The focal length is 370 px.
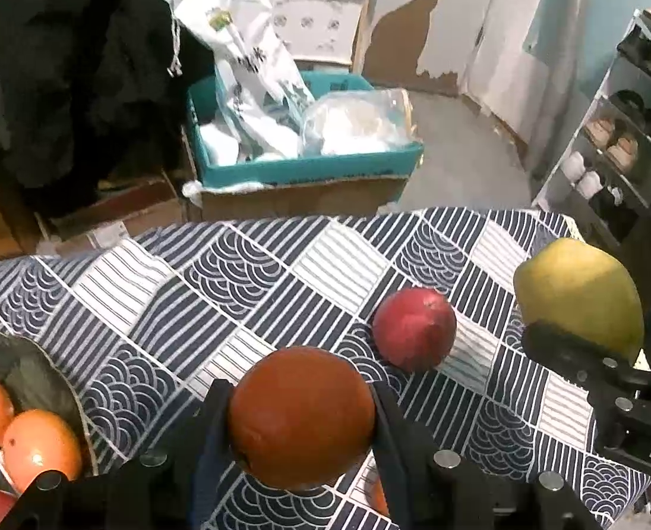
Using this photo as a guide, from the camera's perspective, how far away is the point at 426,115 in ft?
4.943

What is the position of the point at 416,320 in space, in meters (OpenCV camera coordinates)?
(0.071, 0.042, 0.277)

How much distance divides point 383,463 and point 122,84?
60.4 cm

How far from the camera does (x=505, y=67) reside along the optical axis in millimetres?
1440

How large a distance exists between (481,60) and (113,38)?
5.675 ft

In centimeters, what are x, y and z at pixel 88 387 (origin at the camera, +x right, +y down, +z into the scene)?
(-18.8, 9.5, 23.4)

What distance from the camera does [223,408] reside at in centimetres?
9.4

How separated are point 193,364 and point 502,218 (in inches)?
16.10

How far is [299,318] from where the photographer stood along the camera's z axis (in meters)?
0.316

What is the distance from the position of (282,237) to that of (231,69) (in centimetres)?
28.4

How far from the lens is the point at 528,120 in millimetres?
1449

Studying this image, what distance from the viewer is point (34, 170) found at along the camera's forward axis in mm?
398

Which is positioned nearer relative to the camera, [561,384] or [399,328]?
[399,328]

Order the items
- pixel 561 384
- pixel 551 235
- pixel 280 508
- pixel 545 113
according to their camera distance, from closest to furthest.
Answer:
pixel 280 508
pixel 561 384
pixel 551 235
pixel 545 113

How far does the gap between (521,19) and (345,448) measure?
191.5cm

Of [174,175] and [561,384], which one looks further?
[174,175]

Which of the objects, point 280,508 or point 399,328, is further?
point 399,328

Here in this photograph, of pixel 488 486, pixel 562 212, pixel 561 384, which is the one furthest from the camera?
pixel 562 212

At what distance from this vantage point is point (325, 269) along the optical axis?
1.139 feet

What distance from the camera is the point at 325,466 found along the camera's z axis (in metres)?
0.088

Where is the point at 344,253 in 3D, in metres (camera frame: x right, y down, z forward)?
(0.019, -0.012, 0.356)

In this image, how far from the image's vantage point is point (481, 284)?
0.388m

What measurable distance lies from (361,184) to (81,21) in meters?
0.490
